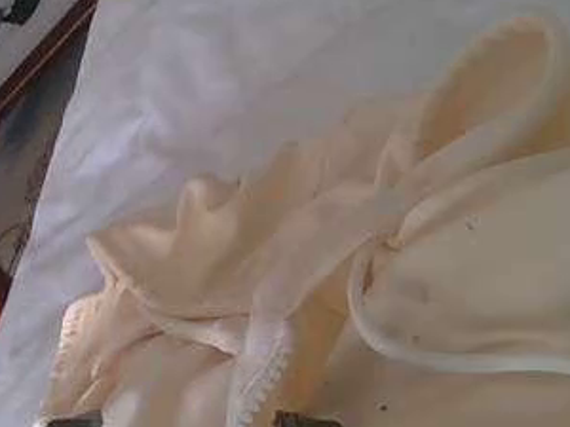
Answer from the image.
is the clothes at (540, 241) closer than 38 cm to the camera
Yes
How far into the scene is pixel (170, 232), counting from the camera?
38.1 cm
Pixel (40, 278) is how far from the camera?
61.0 cm
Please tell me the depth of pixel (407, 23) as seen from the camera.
44.4 cm
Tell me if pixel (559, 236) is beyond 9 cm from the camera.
Yes
